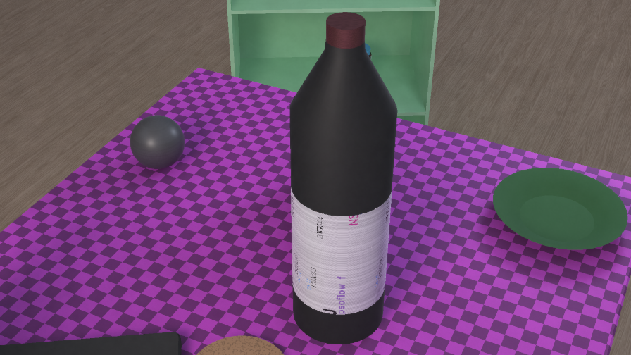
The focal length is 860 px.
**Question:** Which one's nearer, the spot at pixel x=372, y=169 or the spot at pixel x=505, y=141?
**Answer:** The spot at pixel x=372, y=169

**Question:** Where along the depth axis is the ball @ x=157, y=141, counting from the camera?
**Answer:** About 98.2cm

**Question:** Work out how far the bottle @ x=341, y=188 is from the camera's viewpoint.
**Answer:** About 69.2cm

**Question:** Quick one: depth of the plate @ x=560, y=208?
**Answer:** About 96.0cm

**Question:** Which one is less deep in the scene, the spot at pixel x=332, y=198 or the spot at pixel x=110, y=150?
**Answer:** The spot at pixel x=332, y=198

